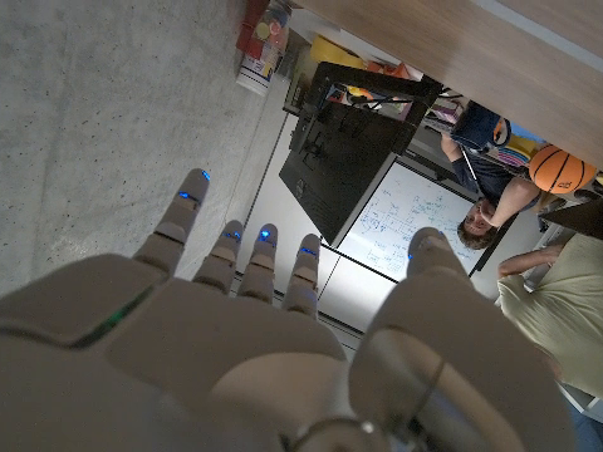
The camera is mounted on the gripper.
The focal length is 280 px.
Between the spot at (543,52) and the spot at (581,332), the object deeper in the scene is the spot at (581,332).
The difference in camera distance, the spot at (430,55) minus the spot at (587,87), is 12.3 cm.
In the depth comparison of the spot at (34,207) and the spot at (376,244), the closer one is the spot at (34,207).
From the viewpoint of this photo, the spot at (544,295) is 120.3 cm away.
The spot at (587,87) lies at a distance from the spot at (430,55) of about 20.2 cm.
